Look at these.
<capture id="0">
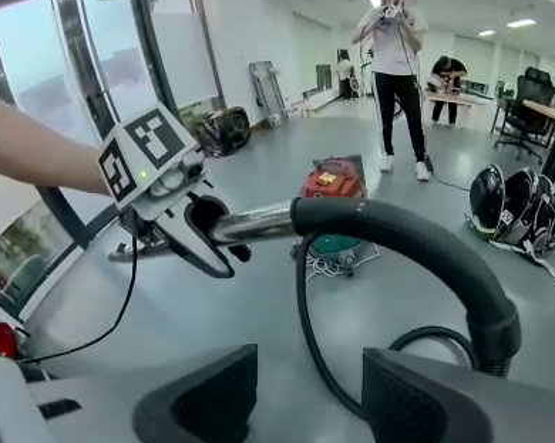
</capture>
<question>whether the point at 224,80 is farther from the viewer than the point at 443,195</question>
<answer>yes</answer>
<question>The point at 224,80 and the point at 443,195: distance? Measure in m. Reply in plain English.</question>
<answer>It comes to 3.27 m.</answer>
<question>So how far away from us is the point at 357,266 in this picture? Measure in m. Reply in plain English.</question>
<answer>Estimated at 1.02 m.</answer>
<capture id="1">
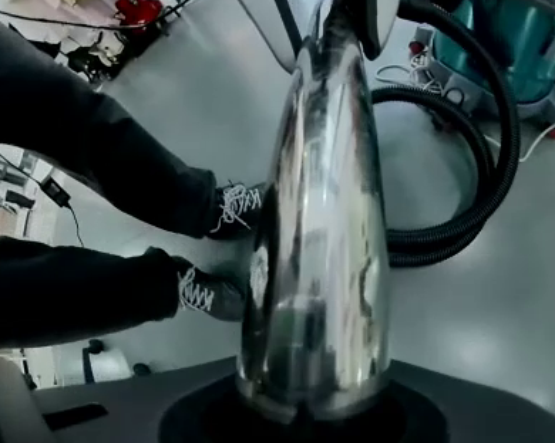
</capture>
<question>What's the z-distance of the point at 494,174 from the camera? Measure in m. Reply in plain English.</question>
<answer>Approximately 0.29 m.</answer>
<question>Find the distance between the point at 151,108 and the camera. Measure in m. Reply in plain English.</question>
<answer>I'd say 1.08 m.</answer>
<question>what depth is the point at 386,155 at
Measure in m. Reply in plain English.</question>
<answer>Looks like 0.46 m.</answer>
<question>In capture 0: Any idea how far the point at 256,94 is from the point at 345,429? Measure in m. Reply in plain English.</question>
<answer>Roughly 4.07 m in a straight line.</answer>
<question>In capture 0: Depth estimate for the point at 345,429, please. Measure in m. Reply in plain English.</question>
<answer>About 0.48 m from the camera.</answer>
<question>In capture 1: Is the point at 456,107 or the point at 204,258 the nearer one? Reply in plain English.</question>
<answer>The point at 456,107 is in front.</answer>
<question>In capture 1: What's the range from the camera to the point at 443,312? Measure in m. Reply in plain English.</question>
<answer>Its depth is about 0.32 m.</answer>
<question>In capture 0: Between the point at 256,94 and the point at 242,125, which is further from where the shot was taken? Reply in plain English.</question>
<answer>My answer is the point at 256,94.</answer>
